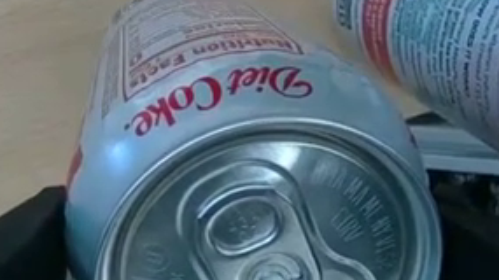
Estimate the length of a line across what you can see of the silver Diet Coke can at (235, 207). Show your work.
True size ≈ 5.9 cm
Endpoints: (73, 164), (438, 262)
Size in pixels = √((438 - 73)² + (262 - 164)²) = 378 px
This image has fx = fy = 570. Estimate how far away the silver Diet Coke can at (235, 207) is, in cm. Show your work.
Distance from the camera = focal length · true size / size in pixels = 570 · 5.9 / 378 = 8.9 cm
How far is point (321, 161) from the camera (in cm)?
8.3
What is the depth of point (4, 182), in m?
0.204
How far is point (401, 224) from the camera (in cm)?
8.6
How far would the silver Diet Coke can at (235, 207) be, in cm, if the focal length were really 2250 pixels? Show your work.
Distance from the camera = focal length · true size / size in pixels = 2250 · 5.9 / 378 = 35.1 cm
